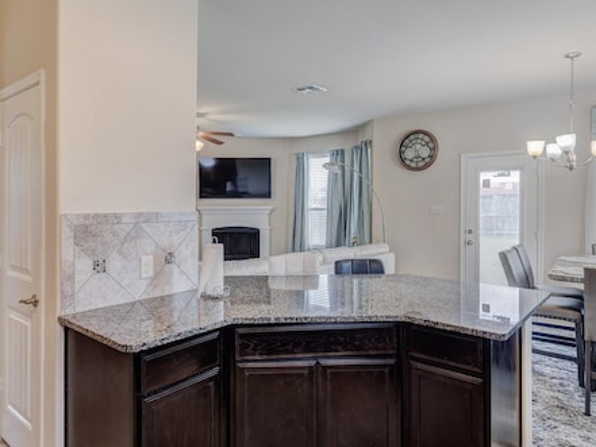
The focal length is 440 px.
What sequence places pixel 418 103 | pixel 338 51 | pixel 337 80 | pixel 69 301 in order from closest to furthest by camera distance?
pixel 69 301, pixel 338 51, pixel 337 80, pixel 418 103

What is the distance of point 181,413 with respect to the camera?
1.83 metres

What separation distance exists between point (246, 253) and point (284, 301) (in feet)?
19.0

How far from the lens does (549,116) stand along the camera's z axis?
526cm

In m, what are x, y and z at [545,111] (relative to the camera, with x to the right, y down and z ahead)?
(2.86, -1.31, 5.28)

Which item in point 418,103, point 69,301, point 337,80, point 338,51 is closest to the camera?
point 69,301

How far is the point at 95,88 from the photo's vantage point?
2.05 metres

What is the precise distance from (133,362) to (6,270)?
4.33 feet

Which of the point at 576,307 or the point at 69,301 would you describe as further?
the point at 576,307

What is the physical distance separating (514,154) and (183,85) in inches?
177

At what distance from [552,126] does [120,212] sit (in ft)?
16.5

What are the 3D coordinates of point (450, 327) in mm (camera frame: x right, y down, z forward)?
(644, 440, 1955)

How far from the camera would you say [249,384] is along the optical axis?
206 centimetres

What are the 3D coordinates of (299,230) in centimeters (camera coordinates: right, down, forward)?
(1, 12, 813)

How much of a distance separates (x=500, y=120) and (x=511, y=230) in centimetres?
136

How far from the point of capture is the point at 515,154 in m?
5.52

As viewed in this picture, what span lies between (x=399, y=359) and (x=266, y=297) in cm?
73

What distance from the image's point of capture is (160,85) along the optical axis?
2.34 m

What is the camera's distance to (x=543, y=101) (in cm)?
528

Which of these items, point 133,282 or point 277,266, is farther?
point 277,266

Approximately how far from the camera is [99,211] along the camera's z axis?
2.09 metres

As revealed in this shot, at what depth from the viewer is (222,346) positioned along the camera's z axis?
2.03 meters

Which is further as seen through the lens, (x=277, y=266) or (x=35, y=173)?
(x=277, y=266)
